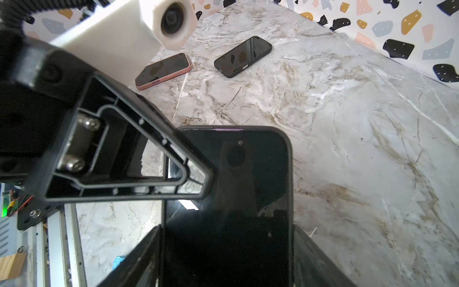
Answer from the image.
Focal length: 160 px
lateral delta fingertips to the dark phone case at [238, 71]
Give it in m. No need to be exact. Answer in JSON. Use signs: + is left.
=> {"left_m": -0.03}
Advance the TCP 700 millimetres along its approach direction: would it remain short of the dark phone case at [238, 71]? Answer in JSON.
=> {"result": false}
